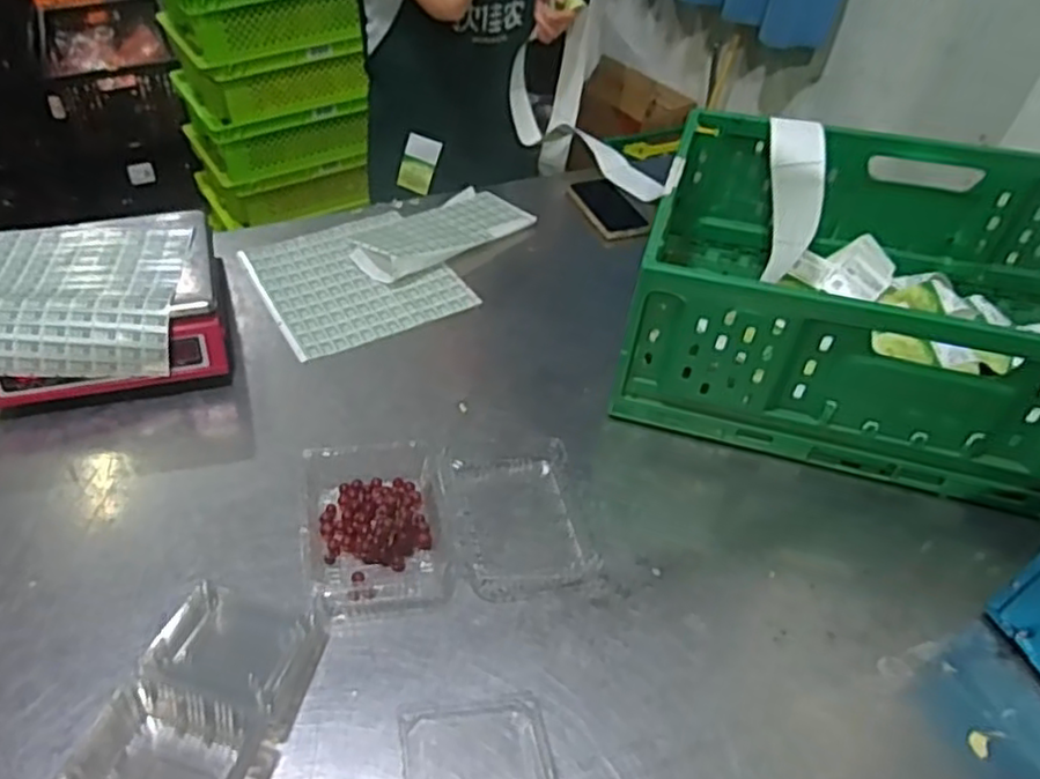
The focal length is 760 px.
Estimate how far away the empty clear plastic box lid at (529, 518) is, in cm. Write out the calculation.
Opposite edges: (498, 456), (533, 594)
Physical size ≈ 15.5 cm
Apparent size = √((533 − 498)² + (594 − 456)²) = 142 px
Depth = focal length × physical size ÷ apparent size = 760 × 15.5 ÷ 142 = 83.0 cm
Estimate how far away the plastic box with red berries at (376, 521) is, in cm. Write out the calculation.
Opposite edges: (375, 444), (374, 614)
Physical size ≈ 18.3 cm
Apparent size = √((375 − 374)² + (614 − 444)²) = 170 px
Depth = focal length × physical size ÷ apparent size = 760 × 18.3 ÷ 170 = 81.8 cm
